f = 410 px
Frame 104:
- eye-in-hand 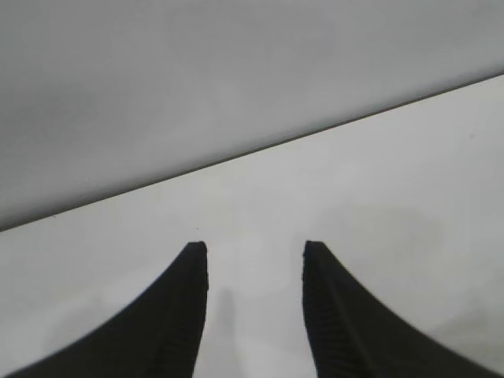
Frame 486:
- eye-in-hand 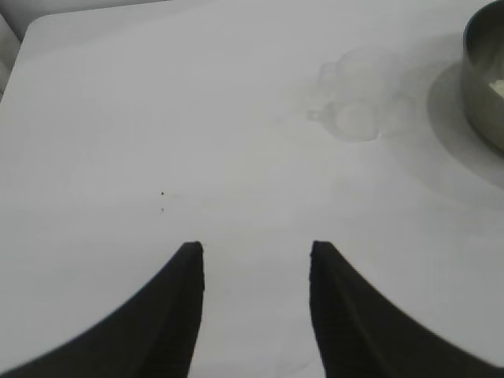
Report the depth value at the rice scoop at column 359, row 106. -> Roughly 475 mm.
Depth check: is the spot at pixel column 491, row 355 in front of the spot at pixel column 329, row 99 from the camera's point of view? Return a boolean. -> True
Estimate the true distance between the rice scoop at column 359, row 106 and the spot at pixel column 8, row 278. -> Roughly 403 mm.
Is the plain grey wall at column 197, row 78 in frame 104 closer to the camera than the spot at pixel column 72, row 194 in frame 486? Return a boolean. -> True
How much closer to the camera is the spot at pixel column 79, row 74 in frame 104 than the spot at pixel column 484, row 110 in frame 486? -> 173 mm.
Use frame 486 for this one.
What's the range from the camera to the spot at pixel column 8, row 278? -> Roughly 380 mm.
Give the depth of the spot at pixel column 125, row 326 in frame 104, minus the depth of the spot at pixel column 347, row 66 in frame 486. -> -440 mm.
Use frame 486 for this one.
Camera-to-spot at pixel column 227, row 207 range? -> Roughly 410 mm.
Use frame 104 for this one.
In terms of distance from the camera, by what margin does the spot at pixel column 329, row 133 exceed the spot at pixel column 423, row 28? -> Roughly 54 mm.
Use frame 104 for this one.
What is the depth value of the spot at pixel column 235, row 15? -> Roughly 214 mm.
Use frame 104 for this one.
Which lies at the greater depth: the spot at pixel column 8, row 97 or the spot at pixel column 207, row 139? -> The spot at pixel column 207, row 139.
